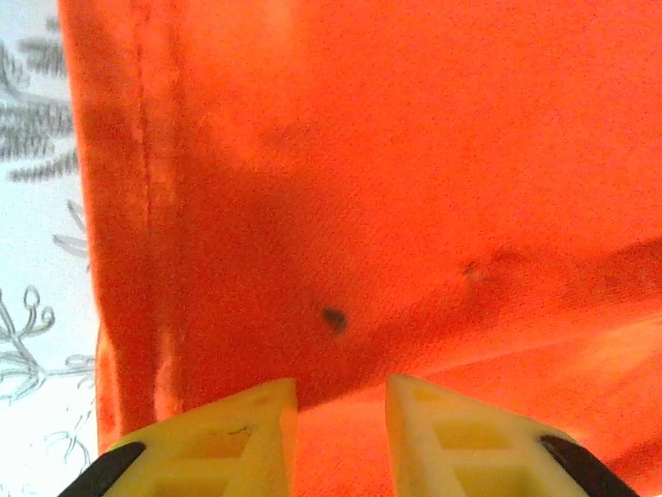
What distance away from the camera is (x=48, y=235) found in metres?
0.098

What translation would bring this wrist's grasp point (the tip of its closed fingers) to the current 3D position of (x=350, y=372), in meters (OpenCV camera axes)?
(0.003, 0.003, 0.030)

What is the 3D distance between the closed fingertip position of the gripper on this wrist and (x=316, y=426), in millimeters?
37

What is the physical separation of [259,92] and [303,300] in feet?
0.193

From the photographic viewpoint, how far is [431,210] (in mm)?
128

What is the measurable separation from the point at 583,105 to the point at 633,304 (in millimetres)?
79

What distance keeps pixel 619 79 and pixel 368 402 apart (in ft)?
0.474

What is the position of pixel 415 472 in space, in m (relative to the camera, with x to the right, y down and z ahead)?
(0.013, 0.035, 0.063)

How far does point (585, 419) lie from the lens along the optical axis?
0.528ft

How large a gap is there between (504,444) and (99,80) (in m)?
0.113

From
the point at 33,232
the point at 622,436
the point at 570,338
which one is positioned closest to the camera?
the point at 33,232

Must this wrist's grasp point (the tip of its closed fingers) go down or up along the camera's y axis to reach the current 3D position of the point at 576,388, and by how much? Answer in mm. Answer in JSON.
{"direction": "down", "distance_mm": 21}

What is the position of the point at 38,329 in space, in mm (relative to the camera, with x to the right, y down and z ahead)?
(-75, 20, 101)

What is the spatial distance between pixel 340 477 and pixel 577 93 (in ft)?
0.506

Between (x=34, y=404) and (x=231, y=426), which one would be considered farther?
(x=34, y=404)

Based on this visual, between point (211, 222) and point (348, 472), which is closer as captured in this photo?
point (211, 222)

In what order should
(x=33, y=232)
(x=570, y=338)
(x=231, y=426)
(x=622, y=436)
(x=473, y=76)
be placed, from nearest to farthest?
(x=231, y=426) < (x=33, y=232) < (x=473, y=76) < (x=570, y=338) < (x=622, y=436)

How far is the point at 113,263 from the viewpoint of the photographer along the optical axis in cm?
10.0

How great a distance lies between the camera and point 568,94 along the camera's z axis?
13.9 cm

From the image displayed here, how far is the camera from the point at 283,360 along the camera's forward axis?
11.8cm

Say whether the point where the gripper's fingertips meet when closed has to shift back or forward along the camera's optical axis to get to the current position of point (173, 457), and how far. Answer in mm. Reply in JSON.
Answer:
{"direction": "back", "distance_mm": 32}

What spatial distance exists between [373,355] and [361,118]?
71 millimetres

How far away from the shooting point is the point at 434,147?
0.125 metres

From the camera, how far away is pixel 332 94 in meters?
0.113

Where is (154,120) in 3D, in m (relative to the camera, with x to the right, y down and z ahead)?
(-0.045, -0.032, 0.101)

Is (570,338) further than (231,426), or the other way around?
(570,338)

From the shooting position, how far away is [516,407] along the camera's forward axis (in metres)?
0.149
